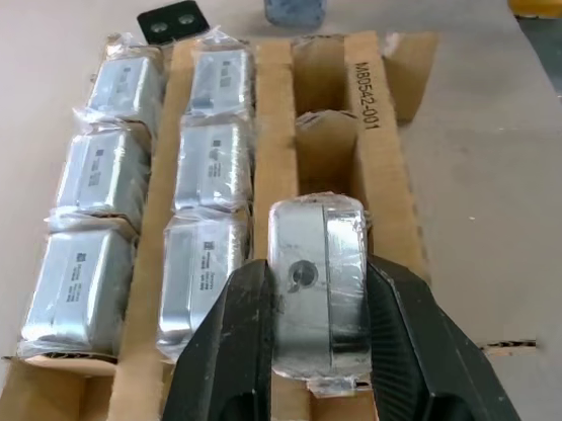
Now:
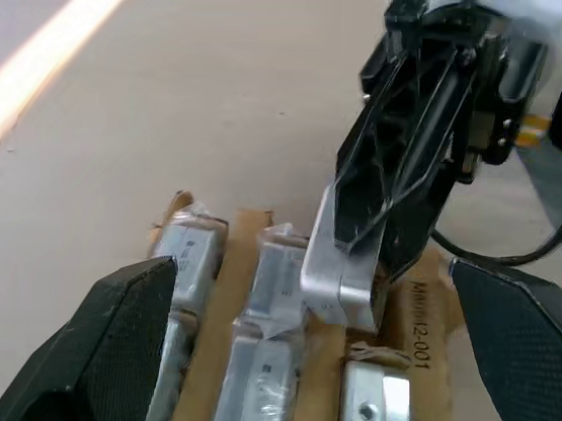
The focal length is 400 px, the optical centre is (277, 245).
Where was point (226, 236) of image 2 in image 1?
[163, 64]
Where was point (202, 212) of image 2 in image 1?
[133, 43]
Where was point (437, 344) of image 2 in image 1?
[385, 107]
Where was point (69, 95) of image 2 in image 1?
out of view
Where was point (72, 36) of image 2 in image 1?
out of view
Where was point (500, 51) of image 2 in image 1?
out of view
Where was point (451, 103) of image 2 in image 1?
out of view
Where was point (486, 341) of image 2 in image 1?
on the gripper
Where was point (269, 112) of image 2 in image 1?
out of view
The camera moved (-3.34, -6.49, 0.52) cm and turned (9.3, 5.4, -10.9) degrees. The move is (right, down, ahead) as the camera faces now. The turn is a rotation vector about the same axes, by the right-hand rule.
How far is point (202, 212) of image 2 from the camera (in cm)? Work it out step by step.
In image 1: (133, 43)
Lens distortion: small
Corrected for the turn = (133, 43) rotated by (-9.3, -5.4, 10.9) degrees = (135, 88)
Parallax in y = 88 − 212 = -124 px
Pixels from centre = 88 − 245 = -157 px
Depth = (focal length × move down − pixels from centre × move ahead) / parallax = (400 × (-6.49) − (-157) × 0.52) / (-124) = (-2596 − (-81.64)) / (-124) = -2514.36 / (-124) = 20.3 cm
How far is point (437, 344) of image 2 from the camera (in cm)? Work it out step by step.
In image 1: (385, 107)
Lens distortion: small
Corrected for the turn = (385, 107) rotated by (-9.3, -5.4, 10.9) degrees = (359, 196)
Parallax in y = 196 − 344 = -148 px
Pixels from centre = 196 − 245 = -49 px
Depth = (focal length × move down − pixels from centre × move ahead) / parallax = (400 × (-6.49) − (-49) × 0.52) / (-148) = (-2596 − (-25.48)) / (-148) = -2570.52 / (-148) = 17.4 cm
